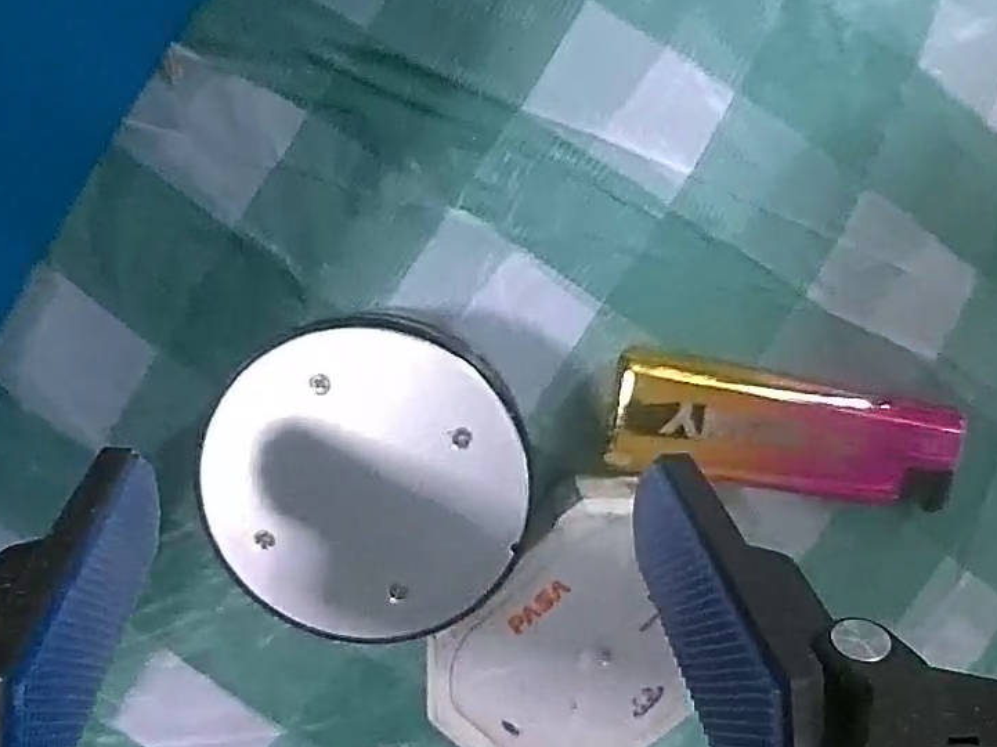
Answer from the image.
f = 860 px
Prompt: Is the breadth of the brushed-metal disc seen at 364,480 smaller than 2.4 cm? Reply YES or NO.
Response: NO

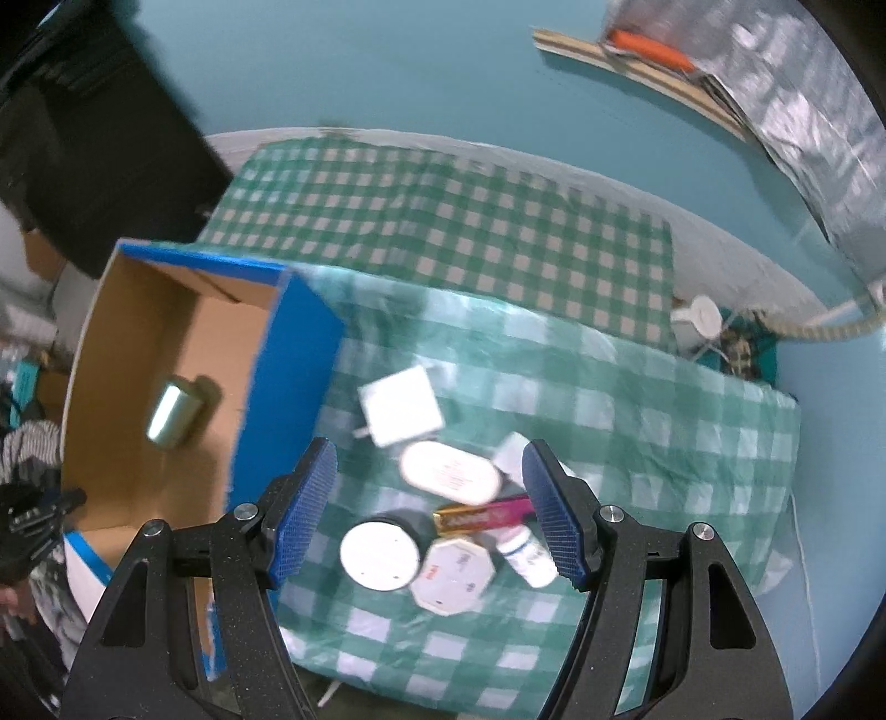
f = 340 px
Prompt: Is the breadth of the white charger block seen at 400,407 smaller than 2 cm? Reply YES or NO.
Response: NO

